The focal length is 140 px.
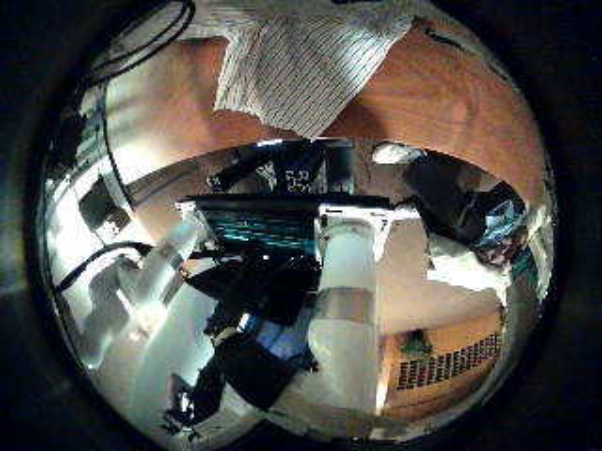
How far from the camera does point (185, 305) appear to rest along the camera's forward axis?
63.8cm

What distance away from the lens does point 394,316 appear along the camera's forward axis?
2.007m

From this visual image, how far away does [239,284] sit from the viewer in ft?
0.979

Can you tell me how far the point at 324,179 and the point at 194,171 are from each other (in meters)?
1.414

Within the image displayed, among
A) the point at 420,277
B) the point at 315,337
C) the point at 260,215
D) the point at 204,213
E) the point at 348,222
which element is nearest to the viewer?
the point at 315,337

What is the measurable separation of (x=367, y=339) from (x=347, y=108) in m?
0.237

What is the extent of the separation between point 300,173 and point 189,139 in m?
0.209

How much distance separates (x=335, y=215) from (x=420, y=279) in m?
1.818

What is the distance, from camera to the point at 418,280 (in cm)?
126.0

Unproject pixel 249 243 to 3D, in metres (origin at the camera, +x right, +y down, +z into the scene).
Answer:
(-0.133, 0.061, 0.389)

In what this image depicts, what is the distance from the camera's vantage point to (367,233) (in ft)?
0.765

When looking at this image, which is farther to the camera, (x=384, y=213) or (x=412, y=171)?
(x=412, y=171)

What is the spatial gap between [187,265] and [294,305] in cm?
518.9

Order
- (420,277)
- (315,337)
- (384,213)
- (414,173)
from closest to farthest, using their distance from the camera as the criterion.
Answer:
(315,337)
(384,213)
(414,173)
(420,277)

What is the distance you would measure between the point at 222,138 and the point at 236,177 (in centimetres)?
24.2

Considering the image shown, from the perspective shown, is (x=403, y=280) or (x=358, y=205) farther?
(x=403, y=280)

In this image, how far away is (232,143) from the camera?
164 millimetres

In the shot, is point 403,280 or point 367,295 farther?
point 403,280

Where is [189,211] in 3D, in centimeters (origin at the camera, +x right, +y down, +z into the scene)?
(-33.2, -3.3, 37.4)

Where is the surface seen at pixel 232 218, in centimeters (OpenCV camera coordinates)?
(-16.4, -0.8, 34.5)

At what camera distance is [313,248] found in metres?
0.325

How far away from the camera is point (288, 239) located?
330 millimetres

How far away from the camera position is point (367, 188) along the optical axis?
0.839m
